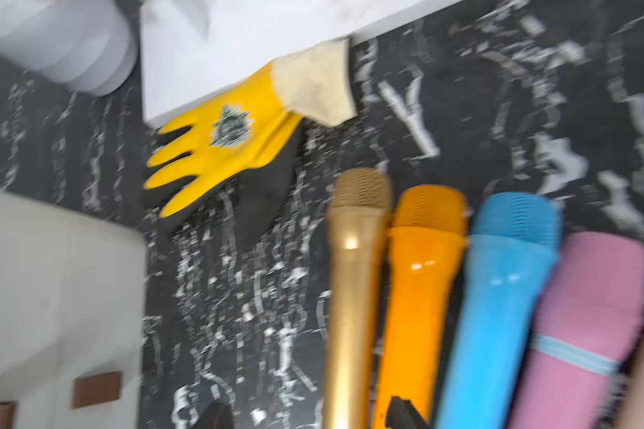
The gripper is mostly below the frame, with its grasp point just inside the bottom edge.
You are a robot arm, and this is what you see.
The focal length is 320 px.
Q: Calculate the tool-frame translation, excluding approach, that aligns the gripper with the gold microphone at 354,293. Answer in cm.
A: 2.8 cm right, 4.2 cm down
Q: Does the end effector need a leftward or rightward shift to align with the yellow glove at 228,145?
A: left
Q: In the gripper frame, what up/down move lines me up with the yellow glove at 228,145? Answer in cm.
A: 2.8 cm up
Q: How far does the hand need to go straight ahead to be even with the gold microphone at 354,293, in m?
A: 0.116 m
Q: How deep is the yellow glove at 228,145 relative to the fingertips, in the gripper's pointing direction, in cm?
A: 22.7 cm
